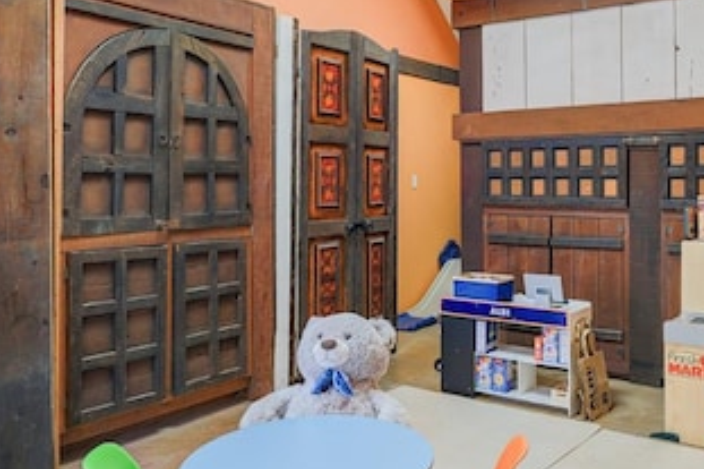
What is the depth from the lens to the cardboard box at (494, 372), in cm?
434.8
